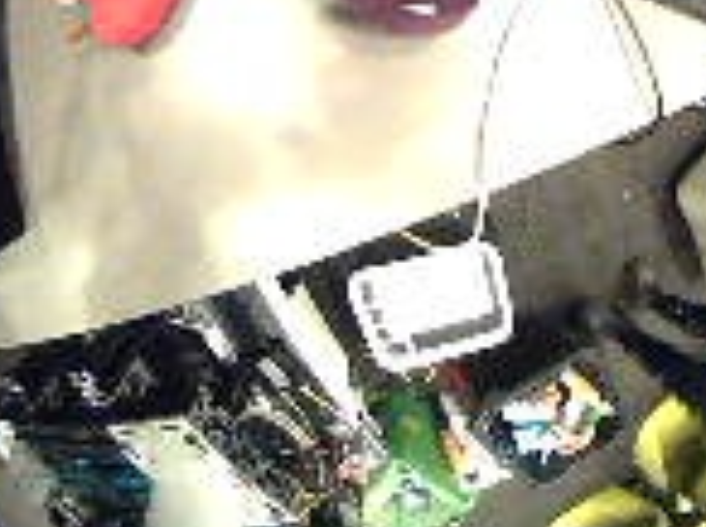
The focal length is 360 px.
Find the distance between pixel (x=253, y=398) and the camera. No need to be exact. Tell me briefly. I'd estimate 808 millimetres.
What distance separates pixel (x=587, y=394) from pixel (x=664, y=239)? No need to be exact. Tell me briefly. Around 686 millimetres.
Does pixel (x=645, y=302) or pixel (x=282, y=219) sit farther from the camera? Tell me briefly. It would be pixel (x=645, y=302).
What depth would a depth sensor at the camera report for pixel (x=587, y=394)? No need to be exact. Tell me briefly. Roughly 1061 millimetres.
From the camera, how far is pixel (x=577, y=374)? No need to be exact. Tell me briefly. Roughly 1122 millimetres.
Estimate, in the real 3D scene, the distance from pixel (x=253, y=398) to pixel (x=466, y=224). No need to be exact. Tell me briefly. I get 726 millimetres.
